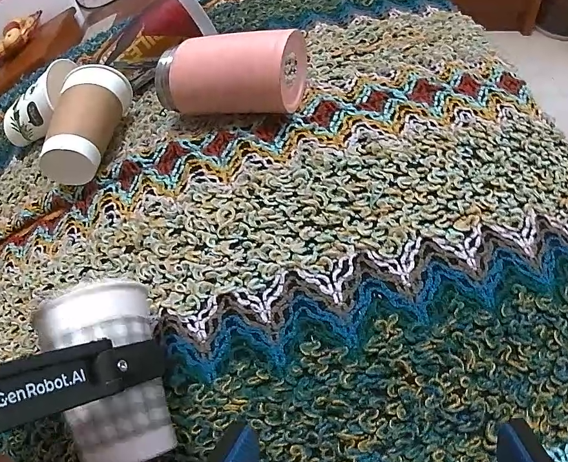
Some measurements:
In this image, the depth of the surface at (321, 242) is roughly 239 mm.
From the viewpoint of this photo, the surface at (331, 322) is 215 mm away.
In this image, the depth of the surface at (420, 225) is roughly 234 mm.
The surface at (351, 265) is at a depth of 230 mm.
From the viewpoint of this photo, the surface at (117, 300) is 187 mm away.
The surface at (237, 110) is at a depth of 292 mm.
